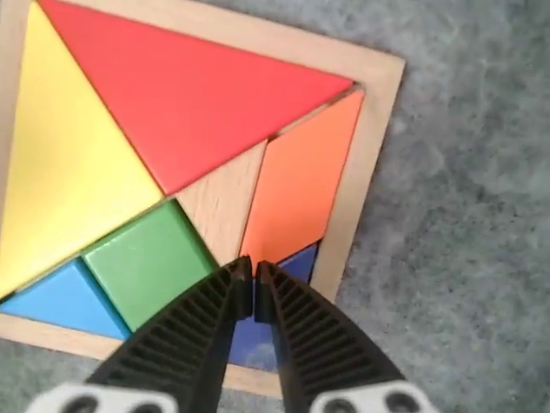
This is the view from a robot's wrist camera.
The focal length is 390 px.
Query: How far is the surface at column 27, row 271 from where the picture was taken?
Result: ~13.4 centimetres
Query: Please tell me the depth of the surface at column 206, row 109 as seen from the camera.
Result: ~12.4 centimetres
Query: Estimate how far from the lens the surface at column 228, row 316 is.
Result: ~10.5 centimetres
Query: What's the camera depth reading for the surface at column 191, row 11?
Result: ~11.9 centimetres
